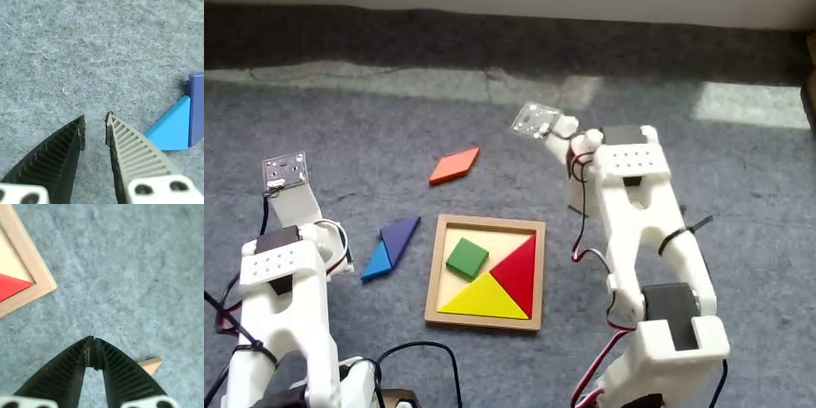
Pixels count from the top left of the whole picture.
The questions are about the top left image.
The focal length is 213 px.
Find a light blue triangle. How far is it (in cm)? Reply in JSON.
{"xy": [171, 130], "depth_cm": 13.2}
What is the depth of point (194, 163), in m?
0.145
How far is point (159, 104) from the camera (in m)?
0.138
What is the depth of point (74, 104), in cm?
13.9
